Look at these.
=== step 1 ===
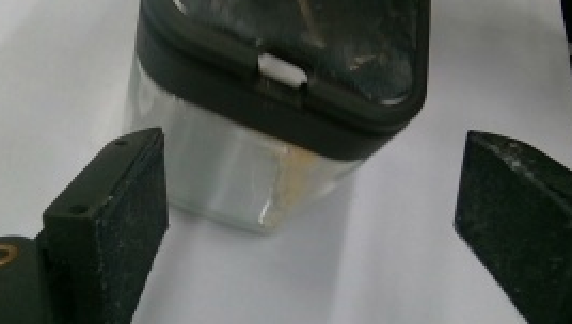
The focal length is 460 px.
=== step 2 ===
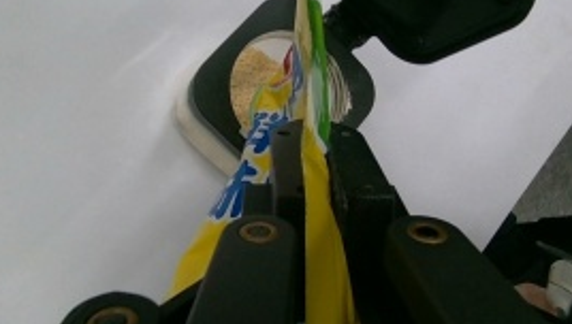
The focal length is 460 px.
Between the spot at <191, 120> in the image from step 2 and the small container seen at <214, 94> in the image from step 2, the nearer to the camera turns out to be the small container seen at <214, 94> in the image from step 2.
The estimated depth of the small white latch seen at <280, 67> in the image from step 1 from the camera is 106 millimeters.
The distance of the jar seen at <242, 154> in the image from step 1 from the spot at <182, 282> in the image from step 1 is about 58 millimeters.
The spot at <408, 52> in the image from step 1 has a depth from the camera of 122 millimeters.
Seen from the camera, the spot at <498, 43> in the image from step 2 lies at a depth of 363 millimeters.
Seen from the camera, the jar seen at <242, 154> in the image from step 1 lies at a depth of 130 millimeters.
